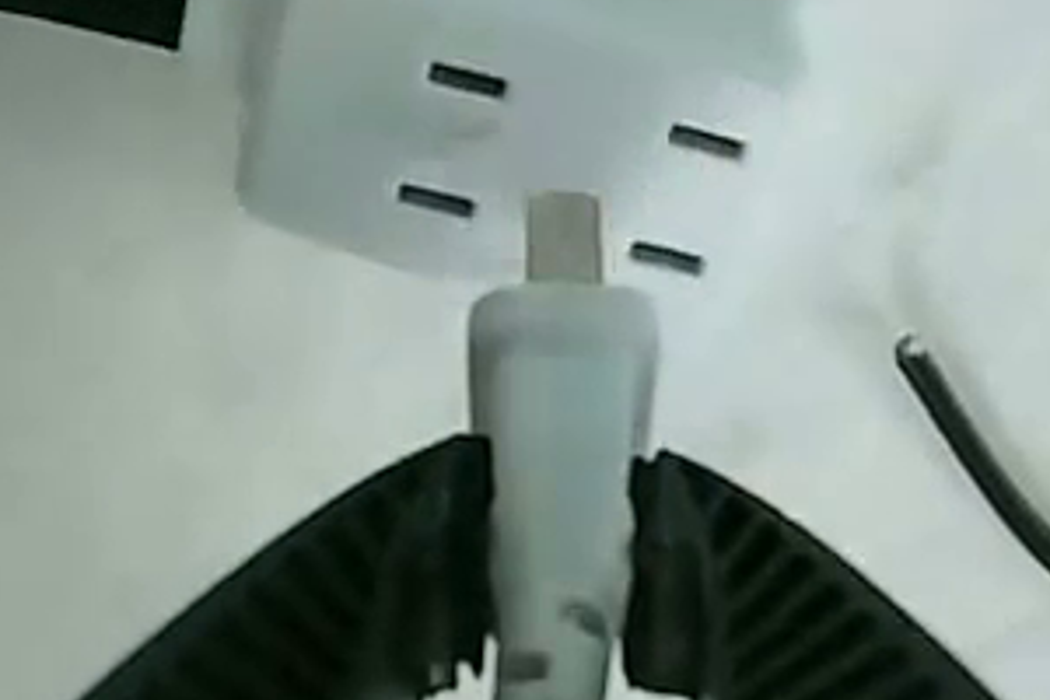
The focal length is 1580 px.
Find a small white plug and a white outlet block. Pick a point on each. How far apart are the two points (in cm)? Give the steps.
Small white plug: pixel (561, 344), depth: about 13.3 cm
White outlet block: pixel (446, 71), depth: about 16.2 cm
Gap across the image: about 2.9 cm
Depth gap = 16.2 - 13.3 = 2.9 cm
Distance = sqrt(gap across the image^2 + depth gap^2) = sqrt(2.9^2 + 2.9^2) = 4.1 cm
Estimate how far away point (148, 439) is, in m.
0.195
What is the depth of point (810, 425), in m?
0.189
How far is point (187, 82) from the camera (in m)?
0.172
